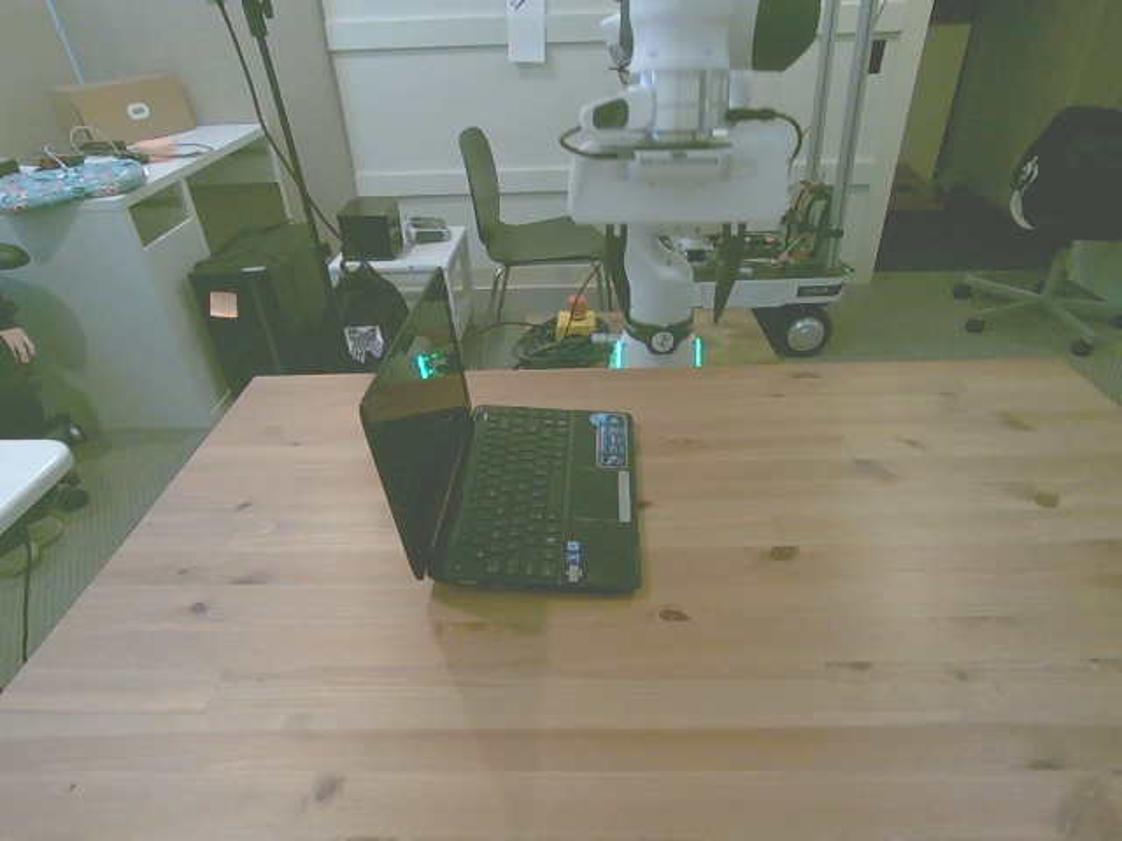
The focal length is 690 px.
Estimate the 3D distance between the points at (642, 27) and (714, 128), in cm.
10.1
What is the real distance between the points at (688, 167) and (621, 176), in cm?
6.0
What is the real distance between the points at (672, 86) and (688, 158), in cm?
6.6
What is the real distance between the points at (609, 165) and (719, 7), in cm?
15.0
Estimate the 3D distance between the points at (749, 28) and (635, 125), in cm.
14.6
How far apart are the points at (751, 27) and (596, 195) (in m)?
0.201
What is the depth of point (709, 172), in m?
0.619
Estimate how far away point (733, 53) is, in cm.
63.9
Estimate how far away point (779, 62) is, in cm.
64.3
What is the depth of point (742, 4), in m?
0.611
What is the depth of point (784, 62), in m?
0.642
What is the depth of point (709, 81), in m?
0.569
